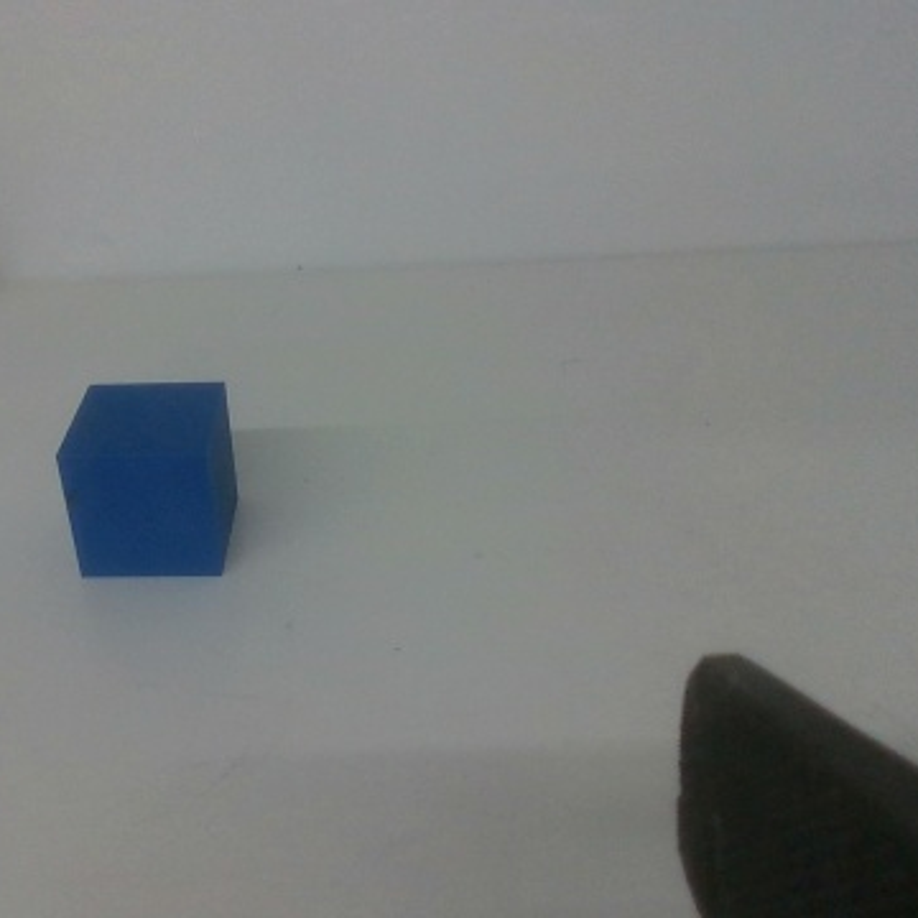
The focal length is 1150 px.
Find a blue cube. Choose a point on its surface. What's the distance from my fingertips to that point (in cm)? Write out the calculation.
Where the fingertips would meet: pixel (341, 760), depth ≈ 11.9 cm
Blue cube: pixel (146, 457), depth ≈ 36.3 cm
Forward = object depth − fingertip depth = 36.3 − 11.9 = 24.4 cm
Right of the fingertips ≈ -5.3 cm
Down from the fingertips ≈ -3.2 cm
Distance = √(forward² + right² + down²) = √(24.4² + (-5.3)² + (-3.2)²) = 25.2 cm
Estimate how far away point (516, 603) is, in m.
0.372
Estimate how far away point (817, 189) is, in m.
0.605
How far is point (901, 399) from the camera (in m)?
0.471
